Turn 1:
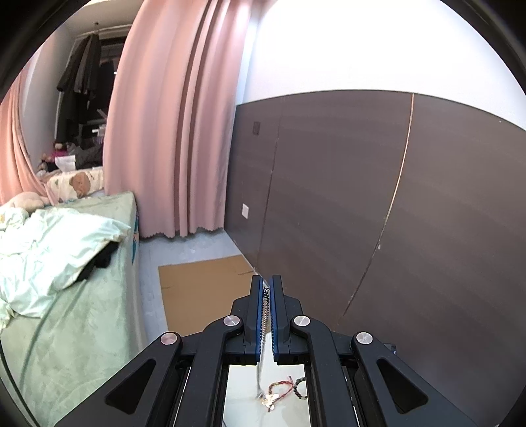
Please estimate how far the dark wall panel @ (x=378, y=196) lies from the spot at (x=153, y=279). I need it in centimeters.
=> About 135.4cm
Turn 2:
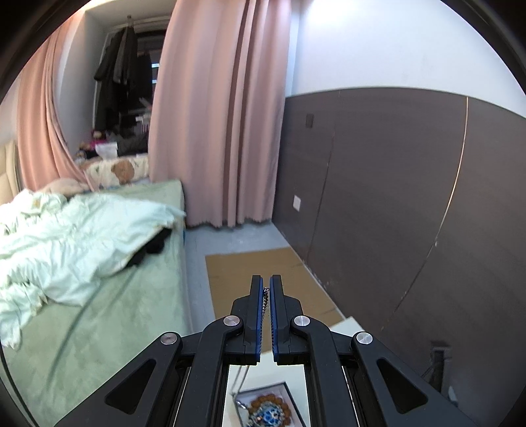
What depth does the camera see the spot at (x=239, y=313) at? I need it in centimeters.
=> About 8.6cm
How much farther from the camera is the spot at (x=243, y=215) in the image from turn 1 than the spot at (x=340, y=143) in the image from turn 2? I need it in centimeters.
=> 55.9cm
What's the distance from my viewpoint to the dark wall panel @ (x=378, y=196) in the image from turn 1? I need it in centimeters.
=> About 61.1cm
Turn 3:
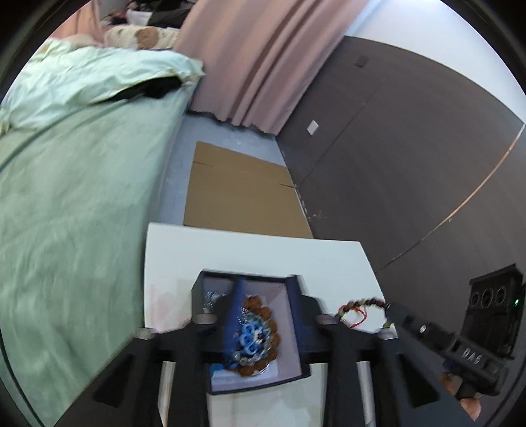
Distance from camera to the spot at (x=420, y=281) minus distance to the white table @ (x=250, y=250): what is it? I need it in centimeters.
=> About 25.0cm
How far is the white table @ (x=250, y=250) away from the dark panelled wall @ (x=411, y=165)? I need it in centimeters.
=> About 75.0cm
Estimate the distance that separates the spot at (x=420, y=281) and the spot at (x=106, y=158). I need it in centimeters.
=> About 93.0cm
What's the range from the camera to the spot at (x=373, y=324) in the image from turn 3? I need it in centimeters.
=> About 31.4cm
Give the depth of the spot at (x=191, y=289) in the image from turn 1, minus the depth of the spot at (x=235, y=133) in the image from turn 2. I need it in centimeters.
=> -18.4cm
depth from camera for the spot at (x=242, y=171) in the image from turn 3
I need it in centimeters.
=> About 117.4cm
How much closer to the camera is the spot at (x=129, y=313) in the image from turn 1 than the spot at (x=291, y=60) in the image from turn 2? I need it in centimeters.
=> 75.8cm
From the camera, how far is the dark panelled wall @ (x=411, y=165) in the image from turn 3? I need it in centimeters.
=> About 62.6cm
